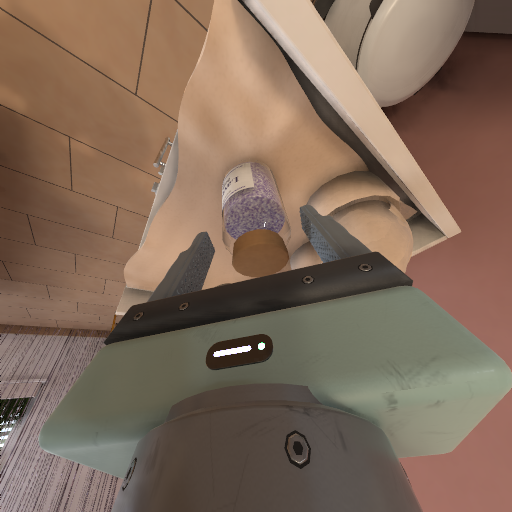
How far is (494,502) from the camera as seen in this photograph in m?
0.313

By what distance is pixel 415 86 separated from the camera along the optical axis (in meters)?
0.481

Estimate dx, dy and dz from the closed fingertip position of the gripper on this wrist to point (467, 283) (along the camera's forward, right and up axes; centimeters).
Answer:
(22.5, 47.5, -8.8)

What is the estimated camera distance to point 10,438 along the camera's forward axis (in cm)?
167.8

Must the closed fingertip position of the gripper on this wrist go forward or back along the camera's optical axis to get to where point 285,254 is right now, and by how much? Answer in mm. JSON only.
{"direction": "back", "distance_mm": 28}

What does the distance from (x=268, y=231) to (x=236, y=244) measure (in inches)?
1.16

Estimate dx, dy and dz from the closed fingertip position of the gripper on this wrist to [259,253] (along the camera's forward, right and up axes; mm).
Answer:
(-33, 4, -24)

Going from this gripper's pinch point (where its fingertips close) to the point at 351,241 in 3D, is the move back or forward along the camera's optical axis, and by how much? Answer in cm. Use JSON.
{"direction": "back", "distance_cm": 8.3}

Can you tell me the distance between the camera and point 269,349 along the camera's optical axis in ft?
0.157

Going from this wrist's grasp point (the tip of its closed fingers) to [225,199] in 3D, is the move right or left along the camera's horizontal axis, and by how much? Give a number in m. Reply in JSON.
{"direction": "left", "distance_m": 0.030}

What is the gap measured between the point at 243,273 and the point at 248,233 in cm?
4.1

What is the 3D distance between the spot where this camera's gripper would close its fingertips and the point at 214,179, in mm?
94

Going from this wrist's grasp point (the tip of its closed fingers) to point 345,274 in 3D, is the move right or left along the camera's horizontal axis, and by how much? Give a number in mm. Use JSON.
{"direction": "right", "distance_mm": 33}

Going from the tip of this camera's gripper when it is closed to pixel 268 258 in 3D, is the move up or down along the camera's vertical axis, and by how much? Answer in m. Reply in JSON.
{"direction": "down", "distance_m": 0.028}

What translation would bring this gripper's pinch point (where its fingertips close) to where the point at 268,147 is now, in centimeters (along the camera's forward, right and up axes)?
(1.7, 1.5, 9.3)

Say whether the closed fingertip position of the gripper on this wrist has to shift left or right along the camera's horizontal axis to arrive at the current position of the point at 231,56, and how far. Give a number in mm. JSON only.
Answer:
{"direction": "left", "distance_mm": 18}

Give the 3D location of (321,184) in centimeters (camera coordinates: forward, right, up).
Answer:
(24.7, 8.9, 9.7)

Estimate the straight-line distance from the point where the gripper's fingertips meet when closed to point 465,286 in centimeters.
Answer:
53.2

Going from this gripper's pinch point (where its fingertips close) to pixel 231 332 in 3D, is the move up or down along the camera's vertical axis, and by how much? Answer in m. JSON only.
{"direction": "down", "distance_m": 0.050}

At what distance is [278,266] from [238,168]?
11.6cm
